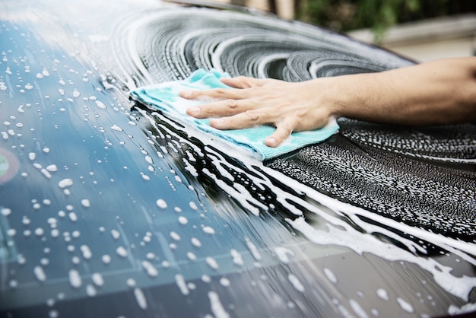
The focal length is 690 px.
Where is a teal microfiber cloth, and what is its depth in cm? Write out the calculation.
Pixel: (236, 136)
Edges: (131, 90), (321, 141)
Span in the image = sqrt((321 - 131)^2 + (141 - 90)^2) = 197 px
True span: about 23.0 cm
Distance = focal length * true span / span in the image = 690 * 23.0 / 197 = 80.6 cm
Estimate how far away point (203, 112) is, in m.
0.81
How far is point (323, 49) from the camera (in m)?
1.13
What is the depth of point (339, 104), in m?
0.91
